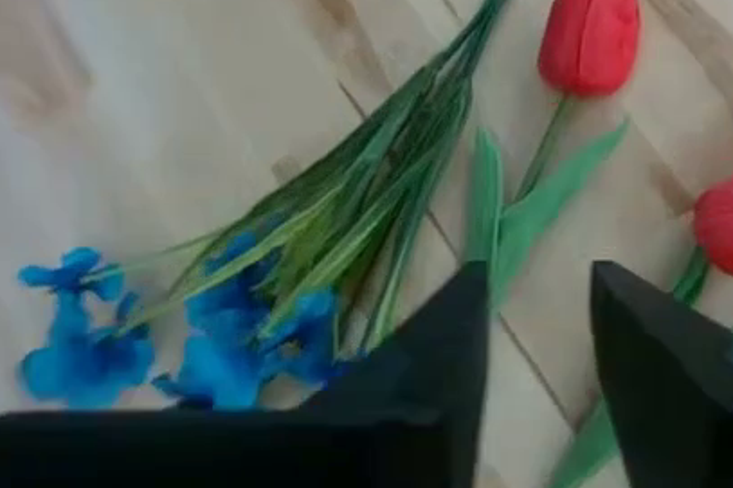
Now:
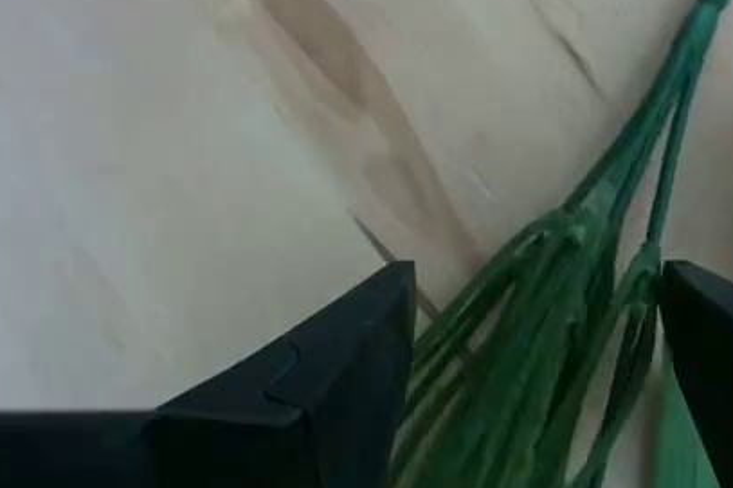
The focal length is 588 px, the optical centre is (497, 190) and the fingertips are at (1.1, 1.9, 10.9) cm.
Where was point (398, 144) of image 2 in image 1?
[361, 45]
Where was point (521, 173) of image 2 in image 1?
[418, 57]
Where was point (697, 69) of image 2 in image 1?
[502, 2]
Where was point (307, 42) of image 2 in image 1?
out of view
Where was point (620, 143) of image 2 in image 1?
[464, 34]
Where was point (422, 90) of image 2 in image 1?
[374, 20]
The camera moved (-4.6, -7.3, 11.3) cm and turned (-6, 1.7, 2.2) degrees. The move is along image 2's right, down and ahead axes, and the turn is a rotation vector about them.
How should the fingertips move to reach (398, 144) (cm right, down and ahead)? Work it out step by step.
Match in image 1: (361, 45)
Lens distortion: small
Without the rotation = (361, 45) rotated by (6, -1.7, -2.2) degrees = (331, -18)
Disparity in y = -18 - 144 = -162 px
Pixels from centre = -18 - 190 = -208 px
Depth = (focal length * move down - pixels from centre * move ahead) / disparity = (588 * (-7.3) - (-208) * 11.3) / (-162) = (-4292.4 - (-2350.4)) / (-162) = -1942 / (-162) = 12.0 cm
Right of the camera = (x - centre x) * depth / focal length = (398 - 497) * 12.0 / 588 = -2.0 cm
Down from the camera = (y - centre y) * depth / focal length = (144 - 190) * 12.0 / 588 = -0.9 cm
From the fingertips = (right, down, depth) - fingertips = (-2.0, -0.9, 12.0) - (1.1, 1.9, 10.9) = (-3.1, -2.8, 1.1) cm
If I closed now, would that point be between the fingertips? no
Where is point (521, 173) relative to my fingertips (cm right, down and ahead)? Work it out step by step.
Match in image 1: (418, 57)
Lens distortion: small
Without the rotation = (418, 57) rotated by (6, -1.7, -2.2) degrees = (391, -7)
Disparity in y = -7 - 173 = -180 px
Pixels from centre = -7 - 190 = -197 px
Depth = (focal length * move down - pixels from centre * move ahead) / disparity = (588 * (-7.3) - (-197) * 11.3) / (-180) = (-4292.4 - (-2226.1)) / (-180) = -2066.3 / (-180) = 11.5 cm
Right of the camera = (x - centre x) * depth / focal length = (521 - 497) * 11.5 / 588 = 0.5 cm
Down from the camera = (y - centre y) * depth / focal length = (173 - 190) * 11.5 / 588 = -0.3 cm
From the fingertips = (right, down, depth) - fingertips = (0.5, -0.3, 11.5) - (1.1, 1.9, 10.9) = (-0.6, -2.2, 0.6) cm
If I closed now, would that point be between the fingertips? no
